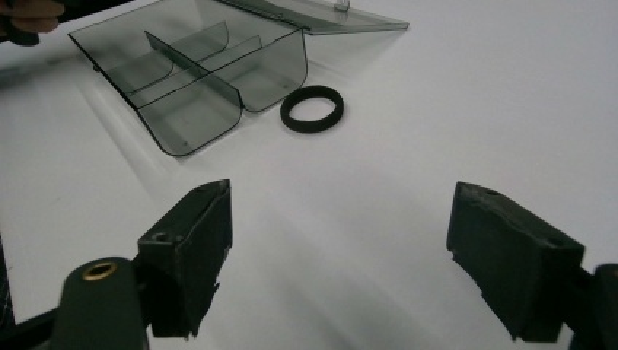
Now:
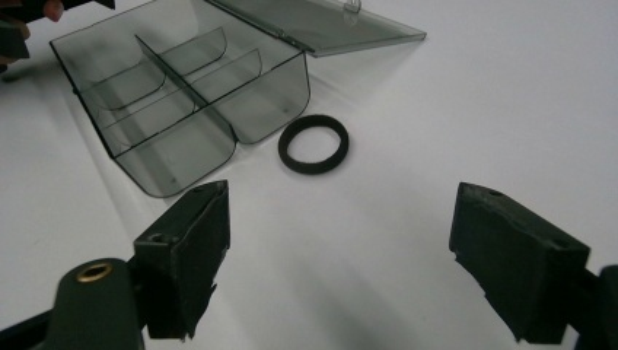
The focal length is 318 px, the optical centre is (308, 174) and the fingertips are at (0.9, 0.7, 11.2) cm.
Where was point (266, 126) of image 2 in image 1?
[267, 98]
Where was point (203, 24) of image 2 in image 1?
[207, 21]
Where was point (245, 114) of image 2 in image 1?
[249, 88]
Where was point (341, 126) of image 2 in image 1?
[337, 93]
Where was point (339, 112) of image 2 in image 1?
[334, 85]
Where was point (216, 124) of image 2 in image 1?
[222, 96]
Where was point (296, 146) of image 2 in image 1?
[296, 111]
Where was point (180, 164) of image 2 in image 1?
[190, 130]
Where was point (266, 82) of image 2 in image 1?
[266, 58]
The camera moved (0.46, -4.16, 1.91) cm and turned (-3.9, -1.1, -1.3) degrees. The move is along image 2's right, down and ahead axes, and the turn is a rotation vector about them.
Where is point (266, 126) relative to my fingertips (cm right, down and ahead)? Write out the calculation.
In image 1: (267, 98)
Lens distortion: small
Corrected for the turn = (267, 98) rotated by (3.9, 1.1, 1.3) degrees = (274, 74)
Parallax in y = 74 - 126 = -52 px
Pixels from centre = 74 - 174 = -100 px
Depth = (focal length * move down - pixels from centre * move ahead) / parallax = (318 * (-4.16) - (-100) * 1.91) / (-52) = (-1322.88 - (-191)) / (-52) = -1131.88 / (-52) = 21.8 cm
Right of the camera = (x - centre x) * depth / focal length = (266 - 308) * 21.8 / 318 = -2.9 cm
Down from the camera = (y - centre y) * depth / focal length = (126 - 174) * 21.8 / 318 = -3.3 cm
From the fingertips = (right, down, depth) - fingertips = (-2.9, -3.3, 21.8) - (0.9, 0.7, 11.2) = (-3.8, -4.0, 10.6) cm
Between the fingers? no
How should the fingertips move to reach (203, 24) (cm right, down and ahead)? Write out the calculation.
In image 1: (207, 21)
Lens distortion: small
Corrected for the turn = (207, 21) rotated by (3.9, 1.1, 1.3) degrees = (214, -8)
Parallax in y = -8 - 24 = -32 px
Pixels from centre = -8 - 174 = -182 px
Depth = (focal length * move down - pixels from centre * move ahead) / parallax = (318 * (-4.16) - (-182) * 1.91) / (-32) = (-1322.88 - (-347.62)) / (-32) = -975.26 / (-32) = 30.5 cm
Right of the camera: about -10.1 cm
Down from the camera: about -14.5 cm
From the fingertips = (right, down, depth) - fingertips = (-10.1, -14.5, 30.5) - (0.9, 0.7, 11.2) = (-11.0, -15.2, 19.3) cm
Between the fingers? no
